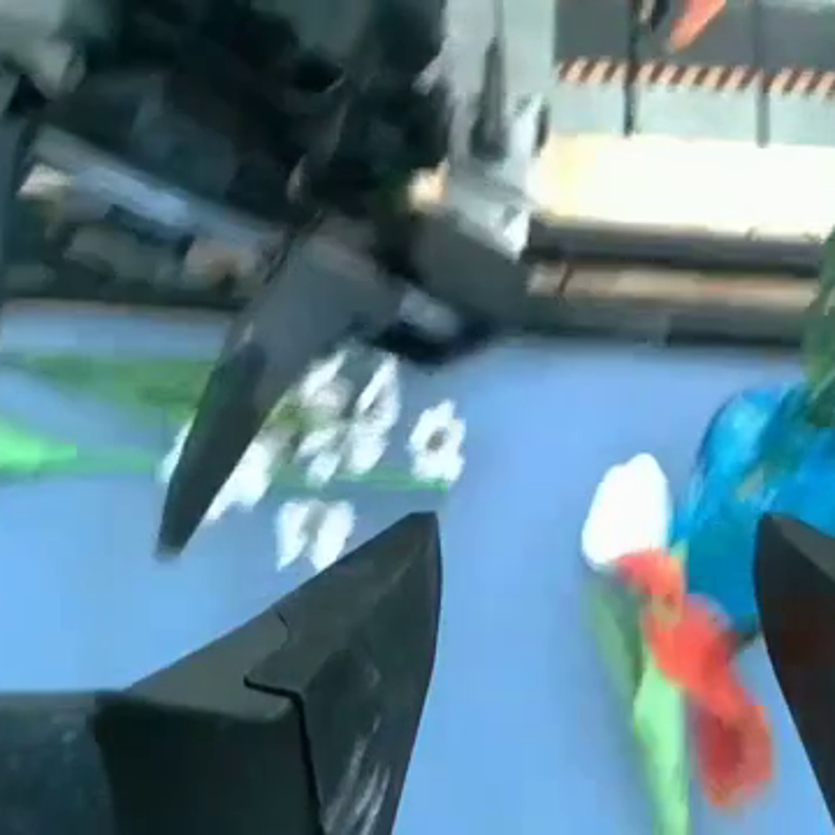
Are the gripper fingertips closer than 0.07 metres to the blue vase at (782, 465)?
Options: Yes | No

No

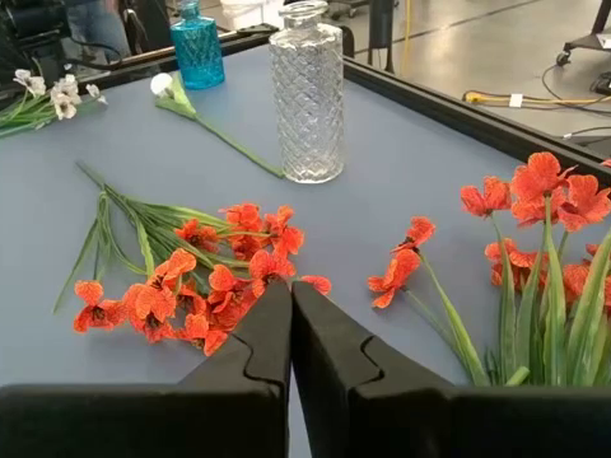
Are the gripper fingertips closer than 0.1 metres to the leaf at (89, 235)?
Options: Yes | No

No

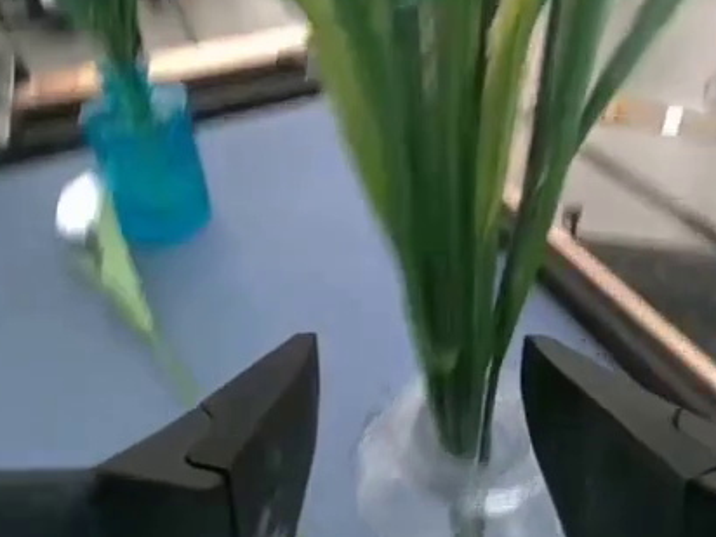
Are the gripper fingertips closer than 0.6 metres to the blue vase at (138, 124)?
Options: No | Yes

Yes

